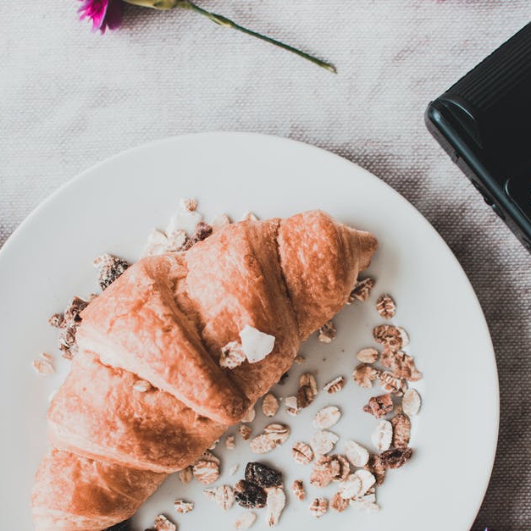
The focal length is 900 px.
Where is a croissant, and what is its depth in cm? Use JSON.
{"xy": [183, 360], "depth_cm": 32.1}
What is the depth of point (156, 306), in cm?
32.6
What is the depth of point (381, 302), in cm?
37.6
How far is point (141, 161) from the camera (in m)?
0.37
